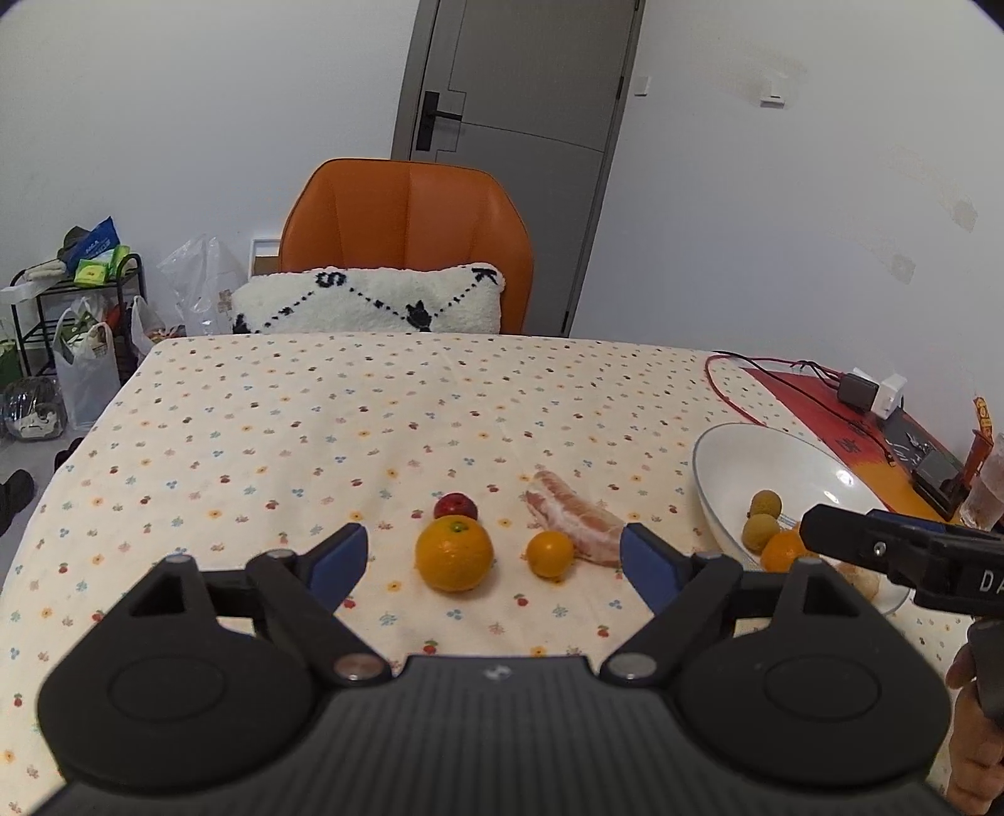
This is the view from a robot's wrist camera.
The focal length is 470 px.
Prompt: Turn this picture upside down. Is the orange chair at (408, 231) then on the left or right of the peeled pomelo segment at (575, 517)?
Response: Right

Prompt: Which direction, left or right in the image, do you nudge the peeled pomelo segment at (575, 517) to move it farther from the orange chair at (408, 231)?
Response: Right

Prompt: Does the small orange fruit at (551, 553) fail to be nearer the camera than the orange chair at (408, 231)?
Response: No

